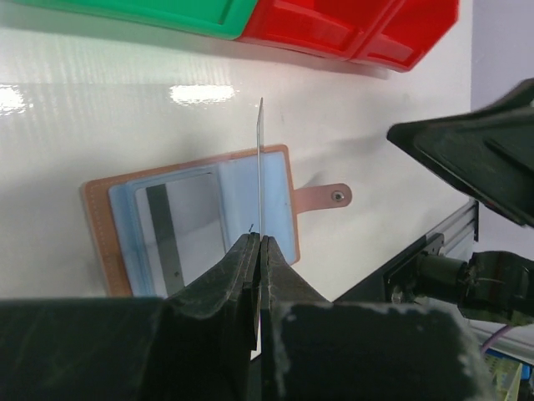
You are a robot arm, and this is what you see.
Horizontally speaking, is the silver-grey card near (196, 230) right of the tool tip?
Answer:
No.
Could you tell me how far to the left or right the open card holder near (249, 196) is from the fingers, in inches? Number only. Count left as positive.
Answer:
+0.5
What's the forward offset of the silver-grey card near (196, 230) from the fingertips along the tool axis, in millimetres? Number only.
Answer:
40
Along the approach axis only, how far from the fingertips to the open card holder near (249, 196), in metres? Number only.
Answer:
0.078
